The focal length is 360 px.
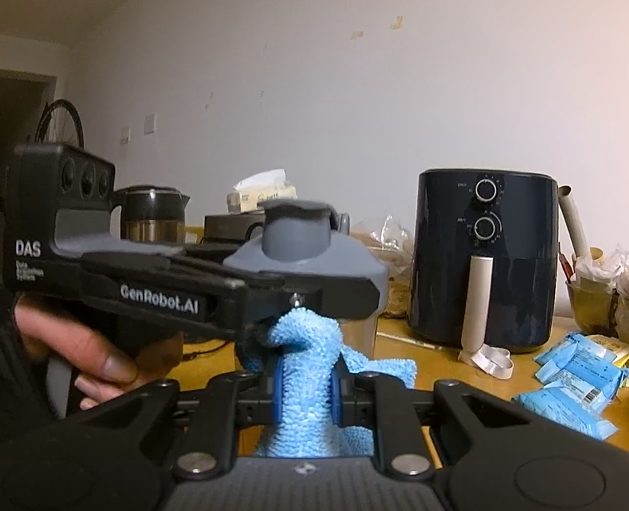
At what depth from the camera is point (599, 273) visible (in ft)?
1.63

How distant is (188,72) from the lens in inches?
54.96

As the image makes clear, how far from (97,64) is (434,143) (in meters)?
2.15

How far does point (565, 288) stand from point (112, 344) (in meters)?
0.96

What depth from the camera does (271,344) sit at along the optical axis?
119mm

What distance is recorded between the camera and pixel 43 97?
7.172 ft

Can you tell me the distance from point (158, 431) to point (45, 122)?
275.2cm

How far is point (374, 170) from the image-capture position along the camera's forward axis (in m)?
1.04

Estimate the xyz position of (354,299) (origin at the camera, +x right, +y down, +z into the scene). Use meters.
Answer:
(0.018, 0.019, 0.157)

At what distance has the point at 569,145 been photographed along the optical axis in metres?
0.76

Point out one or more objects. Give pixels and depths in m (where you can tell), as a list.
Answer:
- wooden table (452, 370)
- fluffy blue microfibre cloth (302, 355): 0.114 m

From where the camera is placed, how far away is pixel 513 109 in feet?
2.71

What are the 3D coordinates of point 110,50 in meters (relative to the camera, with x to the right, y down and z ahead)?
(-1.245, -1.292, 1.744)

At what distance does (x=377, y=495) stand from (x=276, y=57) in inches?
53.41

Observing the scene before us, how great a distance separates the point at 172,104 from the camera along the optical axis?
4.768 ft

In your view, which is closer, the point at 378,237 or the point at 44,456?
the point at 44,456

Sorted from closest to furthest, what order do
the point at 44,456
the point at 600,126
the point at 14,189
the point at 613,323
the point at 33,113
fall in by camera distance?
the point at 44,456 < the point at 14,189 < the point at 613,323 < the point at 600,126 < the point at 33,113

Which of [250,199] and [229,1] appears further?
[229,1]
